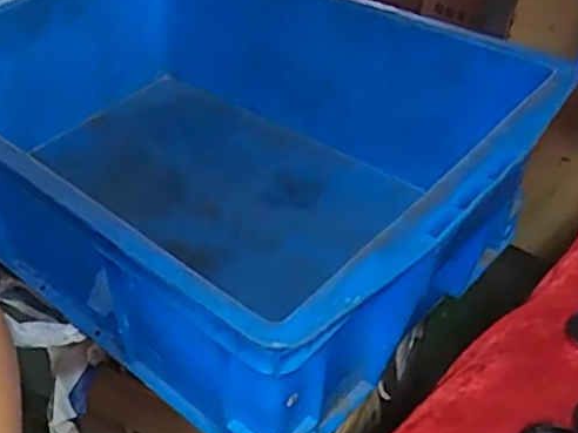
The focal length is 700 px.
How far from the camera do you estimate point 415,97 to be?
0.668 meters

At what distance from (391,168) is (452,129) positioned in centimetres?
8.7

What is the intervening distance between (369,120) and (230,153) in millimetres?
151

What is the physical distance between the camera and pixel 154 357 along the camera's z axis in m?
0.510

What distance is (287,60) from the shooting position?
0.748 m

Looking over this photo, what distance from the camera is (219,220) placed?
0.678 metres

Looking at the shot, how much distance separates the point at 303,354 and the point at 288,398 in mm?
65

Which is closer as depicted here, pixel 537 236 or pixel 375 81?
pixel 375 81

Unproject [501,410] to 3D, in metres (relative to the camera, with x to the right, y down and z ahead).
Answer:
(0.114, 0.107, 0.397)

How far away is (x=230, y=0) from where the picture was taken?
0.761 m

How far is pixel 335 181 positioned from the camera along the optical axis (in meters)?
0.735

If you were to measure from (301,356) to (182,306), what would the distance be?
81mm

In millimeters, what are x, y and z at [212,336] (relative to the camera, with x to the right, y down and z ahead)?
(-45, 70, 404)

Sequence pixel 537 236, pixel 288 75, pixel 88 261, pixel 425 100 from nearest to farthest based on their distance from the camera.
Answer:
pixel 88 261 → pixel 425 100 → pixel 288 75 → pixel 537 236

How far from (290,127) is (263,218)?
0.156 m

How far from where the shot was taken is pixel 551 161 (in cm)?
115.7

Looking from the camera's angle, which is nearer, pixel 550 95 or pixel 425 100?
pixel 550 95

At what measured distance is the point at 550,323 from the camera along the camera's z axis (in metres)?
0.453

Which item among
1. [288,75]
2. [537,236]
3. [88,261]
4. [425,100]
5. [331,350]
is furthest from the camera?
[537,236]

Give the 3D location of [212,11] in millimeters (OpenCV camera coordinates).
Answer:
(-87, -227, 782)

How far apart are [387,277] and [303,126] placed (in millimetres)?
395

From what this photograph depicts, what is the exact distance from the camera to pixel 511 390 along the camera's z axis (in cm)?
40.9

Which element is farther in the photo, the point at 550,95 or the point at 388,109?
the point at 388,109
